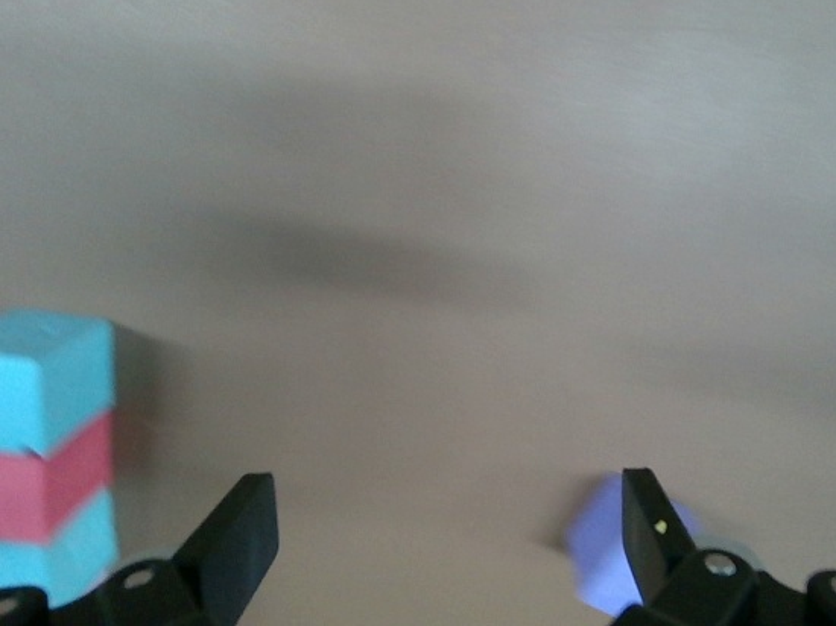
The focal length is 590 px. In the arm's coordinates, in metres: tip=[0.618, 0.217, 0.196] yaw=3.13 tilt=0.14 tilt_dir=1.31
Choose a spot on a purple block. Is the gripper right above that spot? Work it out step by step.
Purple block: pixel (608, 565)
Going straight down, the gripper lands at: (479, 280)
Offset right in the picture ≈ 0.076 m
Offset up in the picture ≈ -0.161 m
Picture right, in the arm's axes = (cos(yaw), sin(yaw)) = (cos(3.13), sin(3.13)) = (-1.000, 0.012)
Picture up, in the arm's axes = (-sin(yaw), cos(yaw)) = (-0.012, -1.000)
Move = offset right * picture right + offset up * picture up = 0.076 * (-1.000, 0.012) + (-0.161) * (-0.012, -1.000) = (-0.074, 0.162) m
Target = tip + move = (0.618, 0.217) + (-0.074, 0.162) = (0.544, 0.379) m
Length of the move = sqrt((-0.074)^2 + 0.162^2) = 0.178 m
Lined up (within 0.02 m)? 0.178 >= 0.02, so no
